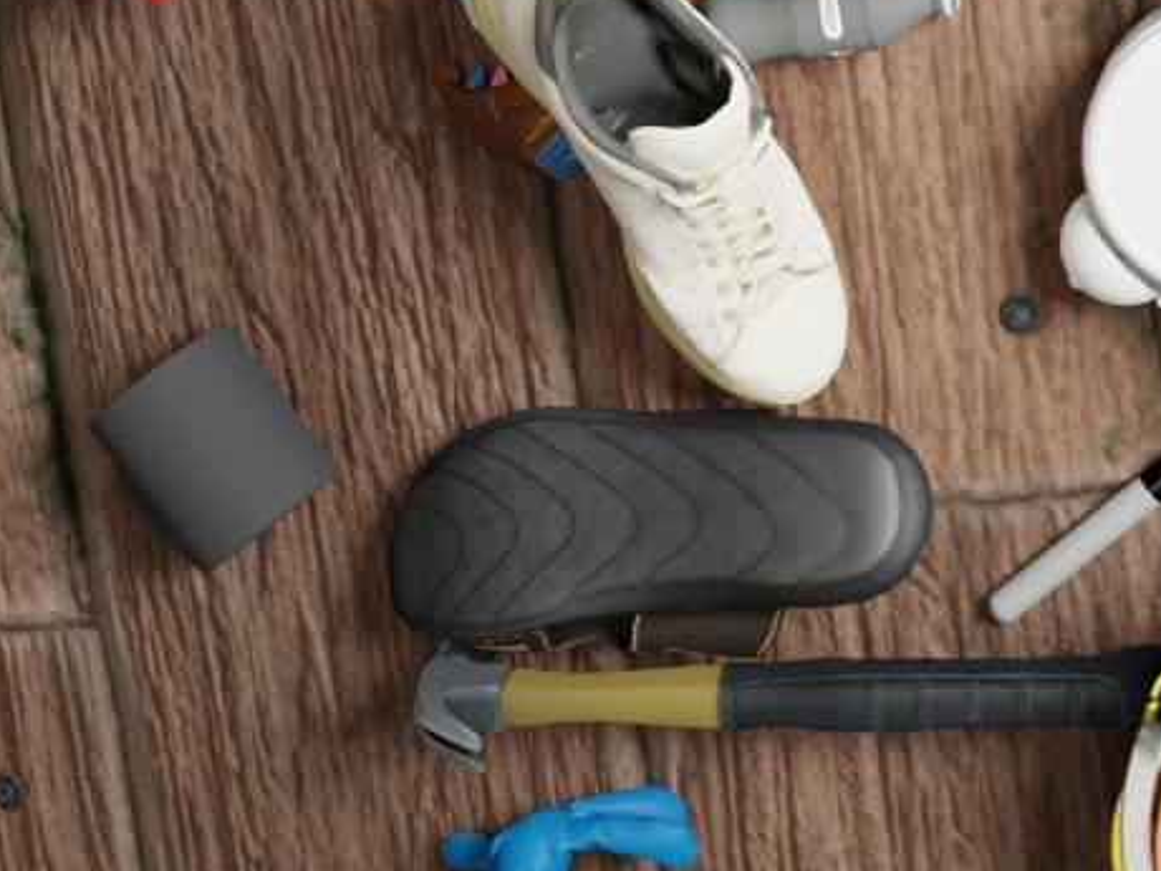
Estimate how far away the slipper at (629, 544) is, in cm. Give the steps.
Opposite edges: (392, 527), (930, 538)
Actual size across the line of sight ≈ 23.9 cm
Apparent size = sqrt((930 - 392)^2 + (538 - 527)^2) = 538 px
Focal length ≈ 2320 px
Depth = focal length * actual size / apparent size = 2320 * 23.9 / 538 = 103.1 cm
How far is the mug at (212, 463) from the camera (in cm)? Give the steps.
Opposite edges: (150, 369), (269, 528)
Actual size across the line of sight ≈ 9.2 cm
Apparent size = sqrt((269 - 150)^2 + (528 - 369)^2) = 199 px
Depth = focal length * actual size / apparent size = 2320 * 9.2 / 199 = 107.3 cm
